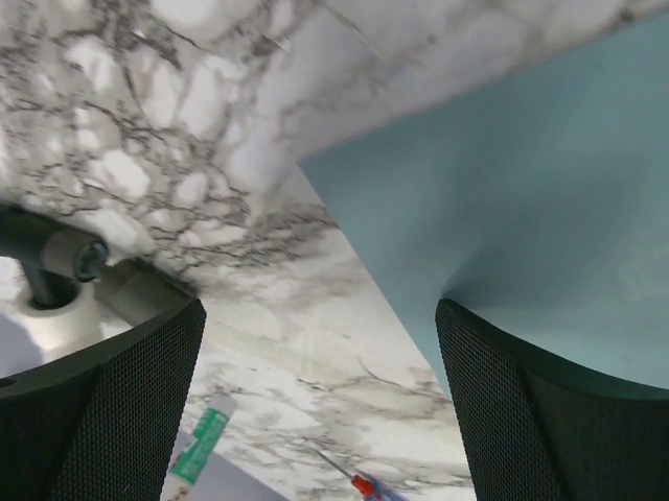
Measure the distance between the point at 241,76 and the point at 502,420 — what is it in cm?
11.3

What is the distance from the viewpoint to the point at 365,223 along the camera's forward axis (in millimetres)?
141

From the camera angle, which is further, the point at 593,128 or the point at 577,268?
the point at 577,268

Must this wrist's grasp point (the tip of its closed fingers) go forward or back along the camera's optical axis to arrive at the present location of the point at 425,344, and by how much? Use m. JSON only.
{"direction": "forward", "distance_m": 0.027}

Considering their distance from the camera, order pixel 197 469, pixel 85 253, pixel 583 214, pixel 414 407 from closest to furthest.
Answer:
pixel 583 214 → pixel 85 253 → pixel 414 407 → pixel 197 469

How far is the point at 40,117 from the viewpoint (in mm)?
160

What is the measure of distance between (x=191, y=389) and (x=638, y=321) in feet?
0.970

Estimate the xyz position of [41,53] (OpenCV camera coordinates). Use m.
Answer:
(-0.101, -0.069, 0.138)

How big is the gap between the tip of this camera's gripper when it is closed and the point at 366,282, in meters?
0.023

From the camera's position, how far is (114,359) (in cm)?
9.0

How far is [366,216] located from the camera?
13.8cm

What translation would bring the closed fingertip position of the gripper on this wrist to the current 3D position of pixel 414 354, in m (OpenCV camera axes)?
(0.041, 0.026, 0.035)

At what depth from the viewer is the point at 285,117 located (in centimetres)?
12.3

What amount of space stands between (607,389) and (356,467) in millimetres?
284

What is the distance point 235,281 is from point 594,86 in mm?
155

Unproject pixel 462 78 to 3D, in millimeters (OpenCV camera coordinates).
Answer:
(30, -43, 99)

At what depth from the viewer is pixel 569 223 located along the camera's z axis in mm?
115

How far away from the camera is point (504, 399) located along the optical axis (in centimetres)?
8.9

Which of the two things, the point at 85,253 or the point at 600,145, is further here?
the point at 85,253

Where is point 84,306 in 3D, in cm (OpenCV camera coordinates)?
(-14.5, 2.9, 23.2)

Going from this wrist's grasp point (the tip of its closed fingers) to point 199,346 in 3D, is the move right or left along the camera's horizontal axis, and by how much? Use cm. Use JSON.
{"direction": "left", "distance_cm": 4.2}

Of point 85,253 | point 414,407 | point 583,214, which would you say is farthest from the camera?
point 414,407

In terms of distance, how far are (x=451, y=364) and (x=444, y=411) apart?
0.305 feet

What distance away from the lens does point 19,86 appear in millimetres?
152

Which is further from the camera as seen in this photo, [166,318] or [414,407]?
[414,407]

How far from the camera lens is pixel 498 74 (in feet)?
0.312

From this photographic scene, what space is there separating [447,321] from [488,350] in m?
0.035
